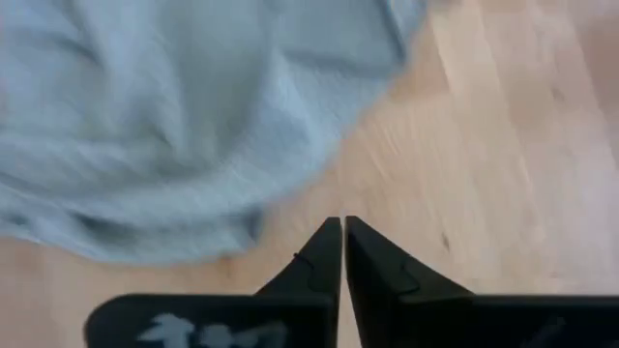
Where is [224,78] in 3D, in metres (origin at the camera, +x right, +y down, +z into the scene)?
(-0.045, -0.051, 0.164)

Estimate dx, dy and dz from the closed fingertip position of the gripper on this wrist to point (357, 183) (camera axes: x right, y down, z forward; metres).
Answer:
(0.016, -0.015, 0.071)

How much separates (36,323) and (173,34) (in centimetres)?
14.4

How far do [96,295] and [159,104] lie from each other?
0.299ft

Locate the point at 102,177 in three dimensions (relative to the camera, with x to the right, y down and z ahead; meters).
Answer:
(-0.095, 0.000, 0.142)

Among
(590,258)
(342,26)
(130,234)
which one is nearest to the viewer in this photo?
(130,234)

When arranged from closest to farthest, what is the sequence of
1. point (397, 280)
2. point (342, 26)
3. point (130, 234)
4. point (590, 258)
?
point (397, 280), point (130, 234), point (342, 26), point (590, 258)

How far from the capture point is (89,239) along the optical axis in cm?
13.7

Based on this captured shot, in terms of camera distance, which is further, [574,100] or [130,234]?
[574,100]

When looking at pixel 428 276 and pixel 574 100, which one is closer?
pixel 428 276

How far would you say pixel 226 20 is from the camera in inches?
6.61

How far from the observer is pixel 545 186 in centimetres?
22.5

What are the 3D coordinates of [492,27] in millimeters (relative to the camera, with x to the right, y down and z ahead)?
(132, -108, 226)

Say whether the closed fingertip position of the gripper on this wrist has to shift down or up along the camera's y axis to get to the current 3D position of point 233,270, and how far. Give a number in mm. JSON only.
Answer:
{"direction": "down", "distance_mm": 28}

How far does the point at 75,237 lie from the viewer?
0.135 m

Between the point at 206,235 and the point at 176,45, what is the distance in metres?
0.097

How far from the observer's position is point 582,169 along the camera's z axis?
0.782 ft

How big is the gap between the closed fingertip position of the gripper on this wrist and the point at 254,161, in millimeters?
70

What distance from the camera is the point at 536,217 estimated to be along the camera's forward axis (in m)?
0.219

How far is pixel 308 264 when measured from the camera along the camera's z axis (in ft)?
0.227

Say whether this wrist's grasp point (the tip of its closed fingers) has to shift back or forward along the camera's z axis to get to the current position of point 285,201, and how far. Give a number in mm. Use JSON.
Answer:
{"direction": "forward", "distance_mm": 58}

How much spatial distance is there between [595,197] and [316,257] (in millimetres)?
273

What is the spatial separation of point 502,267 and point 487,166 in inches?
2.64

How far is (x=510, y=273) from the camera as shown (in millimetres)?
207

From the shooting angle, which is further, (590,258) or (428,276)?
(590,258)

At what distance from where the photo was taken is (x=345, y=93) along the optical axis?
184 mm

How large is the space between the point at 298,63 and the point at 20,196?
14.3 cm
